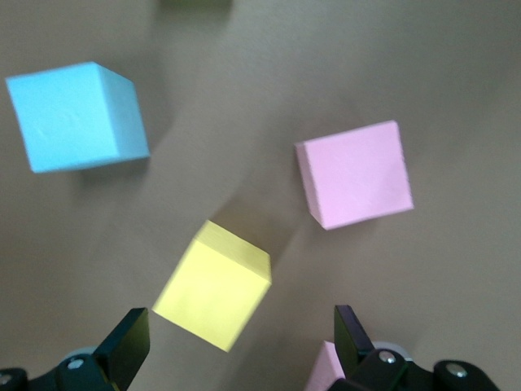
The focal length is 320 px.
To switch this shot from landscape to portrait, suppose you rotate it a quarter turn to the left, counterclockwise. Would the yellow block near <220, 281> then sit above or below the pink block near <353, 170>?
below
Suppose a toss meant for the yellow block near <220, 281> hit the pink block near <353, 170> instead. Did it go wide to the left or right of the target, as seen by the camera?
right
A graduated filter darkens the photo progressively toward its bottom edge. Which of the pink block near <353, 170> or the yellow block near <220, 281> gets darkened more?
the yellow block
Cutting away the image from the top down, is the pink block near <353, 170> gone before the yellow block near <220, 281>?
yes
